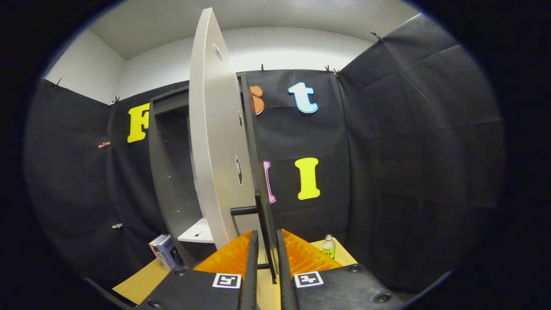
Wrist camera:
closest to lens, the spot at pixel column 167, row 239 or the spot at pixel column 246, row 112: The spot at pixel column 246, row 112
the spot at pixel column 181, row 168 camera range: 0.641 m
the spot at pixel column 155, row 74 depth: 0.881 m
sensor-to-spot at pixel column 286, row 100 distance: 0.960 m
